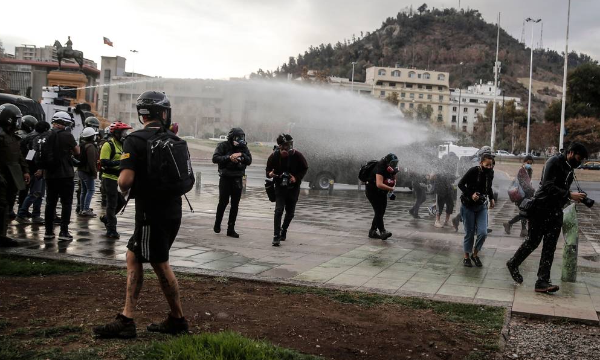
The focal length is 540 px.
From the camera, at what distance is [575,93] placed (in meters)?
66.7

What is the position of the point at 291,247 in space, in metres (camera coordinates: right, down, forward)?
(-0.14, 1.11, 8.86)

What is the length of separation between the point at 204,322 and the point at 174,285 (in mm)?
551

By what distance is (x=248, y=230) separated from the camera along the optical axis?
34.7 feet

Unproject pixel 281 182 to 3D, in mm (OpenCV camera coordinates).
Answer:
(-312, 36, 9192)

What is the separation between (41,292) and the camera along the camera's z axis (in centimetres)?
524

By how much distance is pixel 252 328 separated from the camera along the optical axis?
14.5 ft

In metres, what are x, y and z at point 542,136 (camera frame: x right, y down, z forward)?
(30.33, -5.40, 67.37)

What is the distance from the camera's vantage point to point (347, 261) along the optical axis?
781 cm

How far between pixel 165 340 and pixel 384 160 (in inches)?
268

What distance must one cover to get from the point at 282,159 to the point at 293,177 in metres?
0.38

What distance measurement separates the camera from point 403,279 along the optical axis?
673 cm

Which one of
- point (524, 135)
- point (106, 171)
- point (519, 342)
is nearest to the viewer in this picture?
point (519, 342)

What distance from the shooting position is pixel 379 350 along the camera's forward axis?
163 inches

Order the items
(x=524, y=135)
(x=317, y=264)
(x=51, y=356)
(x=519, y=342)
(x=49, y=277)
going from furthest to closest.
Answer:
1. (x=524, y=135)
2. (x=317, y=264)
3. (x=49, y=277)
4. (x=519, y=342)
5. (x=51, y=356)

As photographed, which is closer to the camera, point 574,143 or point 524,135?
point 574,143

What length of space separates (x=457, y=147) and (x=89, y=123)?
18800mm

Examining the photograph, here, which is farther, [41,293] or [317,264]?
[317,264]

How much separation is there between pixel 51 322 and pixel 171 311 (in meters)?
1.00

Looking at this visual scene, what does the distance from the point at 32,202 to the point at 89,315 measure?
672 cm

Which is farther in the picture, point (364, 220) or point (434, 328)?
point (364, 220)

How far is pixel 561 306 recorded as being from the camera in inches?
225

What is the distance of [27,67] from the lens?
74.7 meters
